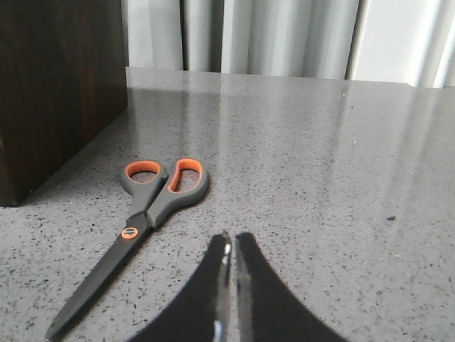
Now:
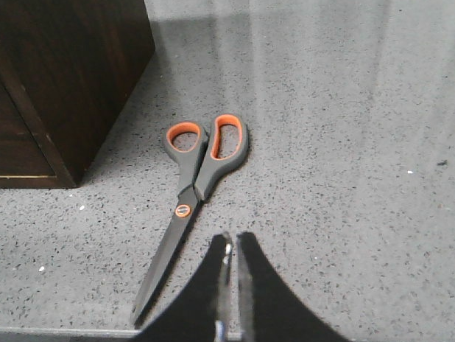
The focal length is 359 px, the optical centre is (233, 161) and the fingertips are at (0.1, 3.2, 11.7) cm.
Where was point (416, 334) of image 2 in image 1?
out of view
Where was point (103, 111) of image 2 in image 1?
[63, 141]
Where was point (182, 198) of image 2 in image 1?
[131, 223]
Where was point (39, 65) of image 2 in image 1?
[11, 71]
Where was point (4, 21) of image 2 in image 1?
out of view
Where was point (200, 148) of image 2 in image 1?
[158, 182]
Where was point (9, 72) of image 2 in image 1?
out of view
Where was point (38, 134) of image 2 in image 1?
out of view
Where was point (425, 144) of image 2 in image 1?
[375, 202]
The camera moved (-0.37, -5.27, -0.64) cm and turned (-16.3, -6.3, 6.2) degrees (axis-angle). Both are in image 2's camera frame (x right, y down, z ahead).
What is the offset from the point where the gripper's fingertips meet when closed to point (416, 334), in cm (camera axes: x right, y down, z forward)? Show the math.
In image 1: out of view, so can't triangulate
Depth ≈ 19.3 cm
Right of the camera ≈ 9.7 cm
Down from the camera ≈ 9.2 cm
Offset = (right, down, depth) - fingertips = (9.7, 9.2, 19.3) - (0.1, 3.2, 11.7) = (9.6, 6.0, 7.6) cm
Between the fingers? no
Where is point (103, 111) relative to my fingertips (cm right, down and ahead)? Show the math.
In image 1: (63, 141)
Lens distortion: small
Without the rotation = (63, 141) rotated by (16.3, 6.3, -6.2) degrees = (95, 55)
Disparity in y = 55 - 111 = -56 px
Pixels from centre = 55 - 161 = -106 px
Depth = (focal length · move down - pixels from centre · move ahead) / disparity = (359 · (-5.27) - (-106) · (-0.64)) / (-56) = (-1891.93 - 67.84) / (-56) = -1959.77 / (-56) = 35.0 cm
Right of the camera = (x - centre x) · depth / focal length = (103 - 233) · 35.0 / 359 = -12.7 cm
Down from the camera = (y - centre y) · depth / focal length = (111 - 161) · 35.0 / 359 = -4.9 cm
Offset = (right, down, depth) - fingertips = (-12.7, -4.9, 35.0) - (0.1, 3.2, 11.7) = (-12.8, -8.1, 23.3) cm
Between the fingers? no
